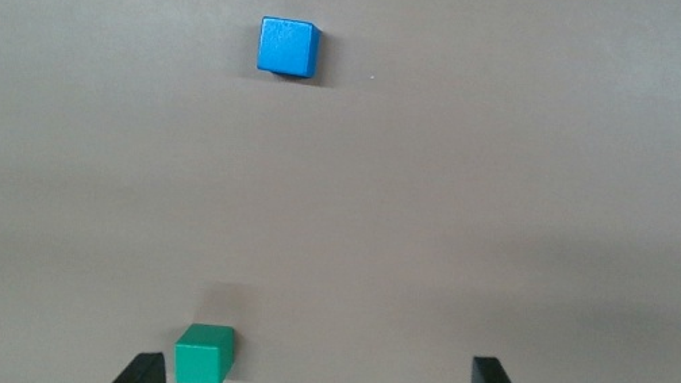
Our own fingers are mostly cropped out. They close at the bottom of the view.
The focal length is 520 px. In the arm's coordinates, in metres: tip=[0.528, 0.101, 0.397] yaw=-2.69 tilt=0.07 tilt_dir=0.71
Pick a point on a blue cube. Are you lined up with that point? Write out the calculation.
Blue cube: at (288, 48)
Spot straight below the gripper: (371, 184)
Error right in the image ≈ -0.075 m
Error up in the image ≈ 0.139 m
Image right, in the arm's axes = (cos(yaw), sin(yaw)) = (cos(-2.69), sin(-2.69)) = (-0.900, -0.436)
Image up, in the arm's axes = (-sin(yaw), cos(yaw)) = (0.436, -0.900)
Move = error right * image right + error up * image up = -0.075 * (-0.900, -0.436) + 0.139 * (0.436, -0.900) = (0.128, -0.092) m
Goal = tip + move = (0.528, 0.101) + (0.128, -0.092) = (0.656, 0.009) m
Distance to move = sqrt(0.128^2 + (-0.092)^2) = 0.158 m
Lined up (within 0.02 m)? 0.158 >= 0.02, so no
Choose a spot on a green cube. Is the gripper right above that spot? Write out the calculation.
Green cube: at (204, 356)
Spot straight below the gripper: (371, 184)
Error right in the image ≈ -0.177 m
Error up in the image ≈ -0.177 m
Image right, in the arm's axes = (cos(yaw), sin(yaw)) = (cos(-2.69), sin(-2.69)) = (-0.900, -0.436)
Image up, in the arm's axes = (-sin(yaw), cos(yaw)) = (0.436, -0.900)
Move = error right * image right + error up * image up = -0.177 * (-0.900, -0.436) + (-0.177) * (0.436, -0.900) = (0.082, 0.236) m
Goal = tip + move = (0.528, 0.101) + (0.082, 0.236) = (0.610, 0.337) m
Distance to move = sqrt(0.082^2 + 0.236^2) = 0.250 m
Lined up (within 0.02 m)? 0.250 >= 0.02, so no
